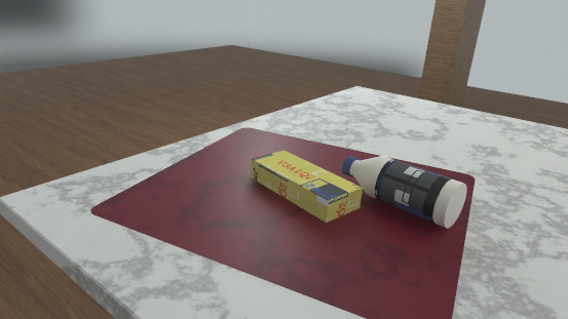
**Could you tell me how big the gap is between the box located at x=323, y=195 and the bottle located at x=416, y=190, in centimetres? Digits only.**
2.0

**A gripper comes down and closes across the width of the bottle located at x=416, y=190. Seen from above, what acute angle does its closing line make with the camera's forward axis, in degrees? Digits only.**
43

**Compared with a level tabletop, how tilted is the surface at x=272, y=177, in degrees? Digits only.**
89

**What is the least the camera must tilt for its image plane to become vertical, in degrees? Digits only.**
23

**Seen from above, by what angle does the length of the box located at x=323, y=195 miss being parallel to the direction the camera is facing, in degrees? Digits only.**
43

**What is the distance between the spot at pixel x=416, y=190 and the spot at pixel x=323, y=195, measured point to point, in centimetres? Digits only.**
12.3

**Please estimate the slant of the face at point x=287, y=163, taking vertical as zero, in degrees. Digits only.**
90

